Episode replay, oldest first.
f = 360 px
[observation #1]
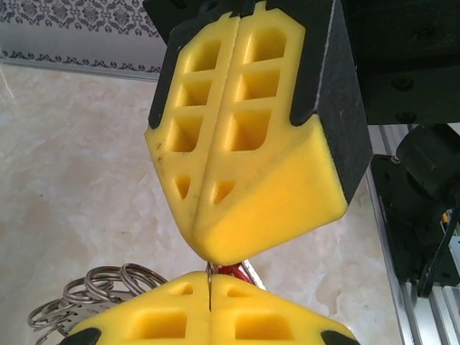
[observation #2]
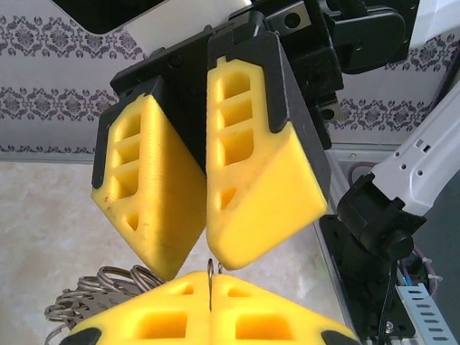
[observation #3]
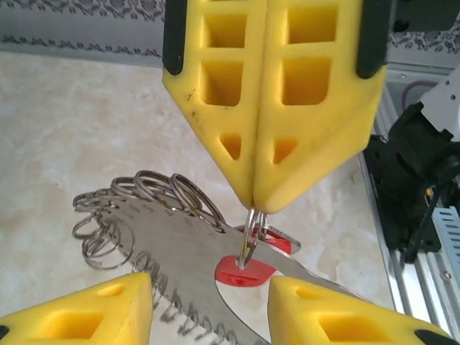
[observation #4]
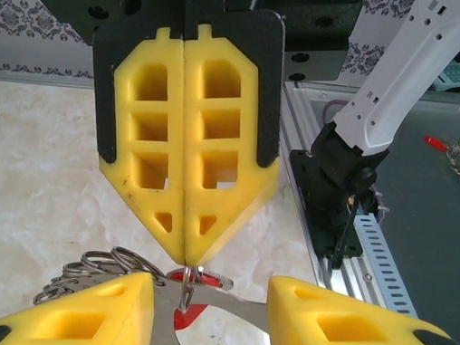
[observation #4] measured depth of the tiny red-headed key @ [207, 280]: 123 millimetres.
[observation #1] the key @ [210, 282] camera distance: 85 millimetres.
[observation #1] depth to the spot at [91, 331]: 63 millimetres.
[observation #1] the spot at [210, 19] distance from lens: 105 millimetres.
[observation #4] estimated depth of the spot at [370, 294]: 489 millimetres.
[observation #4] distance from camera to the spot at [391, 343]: 63 millimetres.
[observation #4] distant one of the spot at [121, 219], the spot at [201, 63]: The spot at [121, 219].
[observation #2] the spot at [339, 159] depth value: 723 millimetres.
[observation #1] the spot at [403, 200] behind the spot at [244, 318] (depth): 387 millimetres.
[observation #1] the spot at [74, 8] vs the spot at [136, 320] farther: The spot at [74, 8].
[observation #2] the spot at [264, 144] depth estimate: 93 millimetres.
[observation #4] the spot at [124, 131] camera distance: 97 millimetres.
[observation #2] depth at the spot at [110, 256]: 501 millimetres.
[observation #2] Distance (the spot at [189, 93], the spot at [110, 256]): 413 millimetres.
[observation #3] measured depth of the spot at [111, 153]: 522 millimetres.
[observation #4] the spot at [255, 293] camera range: 457 millimetres.
